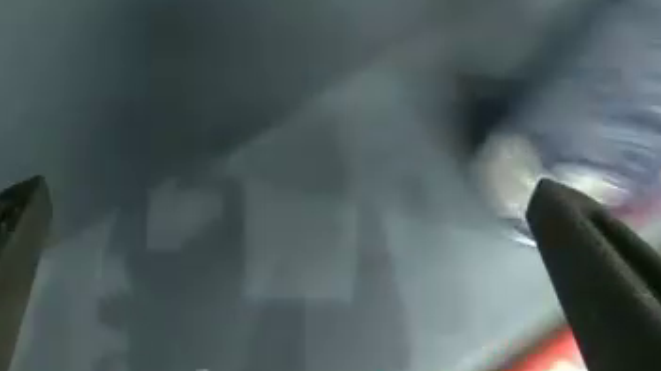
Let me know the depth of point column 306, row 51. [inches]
It's 9.2 inches away.
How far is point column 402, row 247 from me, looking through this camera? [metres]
Estimated at 0.215 metres.
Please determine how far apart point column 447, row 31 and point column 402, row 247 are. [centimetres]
approx 8.4 centimetres
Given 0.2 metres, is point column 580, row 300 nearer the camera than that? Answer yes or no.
Yes
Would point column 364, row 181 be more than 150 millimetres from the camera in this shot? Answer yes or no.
Yes
